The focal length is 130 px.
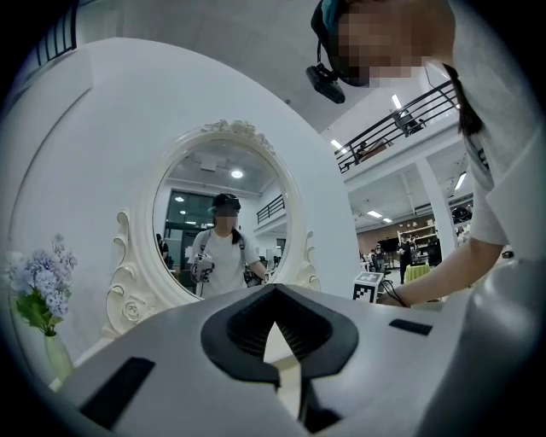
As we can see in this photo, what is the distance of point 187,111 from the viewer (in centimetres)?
38.2

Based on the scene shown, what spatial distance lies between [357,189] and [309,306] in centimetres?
338.1

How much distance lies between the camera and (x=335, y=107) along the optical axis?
118.16 inches

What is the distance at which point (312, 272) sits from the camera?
462 mm

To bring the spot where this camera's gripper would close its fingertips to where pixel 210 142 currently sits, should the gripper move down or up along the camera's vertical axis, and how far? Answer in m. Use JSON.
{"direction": "up", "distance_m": 0.335}

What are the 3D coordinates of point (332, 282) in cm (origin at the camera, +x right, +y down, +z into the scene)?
(27.8, 29.5, 53.9)

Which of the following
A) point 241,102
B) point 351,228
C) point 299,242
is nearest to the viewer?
point 299,242

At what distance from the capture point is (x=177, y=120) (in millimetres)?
347

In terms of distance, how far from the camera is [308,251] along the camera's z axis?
0.470 metres

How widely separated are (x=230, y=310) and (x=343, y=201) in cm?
97.1

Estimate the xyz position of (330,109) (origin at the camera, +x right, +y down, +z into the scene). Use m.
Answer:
(1.808, -3.463, 3.123)

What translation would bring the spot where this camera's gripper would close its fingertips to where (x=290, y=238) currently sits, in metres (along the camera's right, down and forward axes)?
(0.058, 0.019, 0.370)

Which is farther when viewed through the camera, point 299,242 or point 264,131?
point 264,131

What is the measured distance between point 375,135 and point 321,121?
1890mm

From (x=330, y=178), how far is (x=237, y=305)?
950 millimetres

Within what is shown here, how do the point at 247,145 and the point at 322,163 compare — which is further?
the point at 322,163

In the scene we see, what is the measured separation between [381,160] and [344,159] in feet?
4.074

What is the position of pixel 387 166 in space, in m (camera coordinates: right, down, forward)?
(2.358, -1.102, 2.017)

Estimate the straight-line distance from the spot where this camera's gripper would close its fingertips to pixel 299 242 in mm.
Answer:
366

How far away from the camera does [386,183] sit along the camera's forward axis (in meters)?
2.371

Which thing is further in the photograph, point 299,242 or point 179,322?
point 299,242

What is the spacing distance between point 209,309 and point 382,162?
10.935ft

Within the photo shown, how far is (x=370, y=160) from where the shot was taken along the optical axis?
7.480ft

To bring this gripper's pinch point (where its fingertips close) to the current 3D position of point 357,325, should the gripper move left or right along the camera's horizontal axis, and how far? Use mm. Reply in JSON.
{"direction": "right", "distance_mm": 33}

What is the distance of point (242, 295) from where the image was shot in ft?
0.292

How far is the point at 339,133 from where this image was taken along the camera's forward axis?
12.106ft

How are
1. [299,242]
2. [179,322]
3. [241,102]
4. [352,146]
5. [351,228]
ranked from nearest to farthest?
1. [179,322]
2. [299,242]
3. [241,102]
4. [351,228]
5. [352,146]
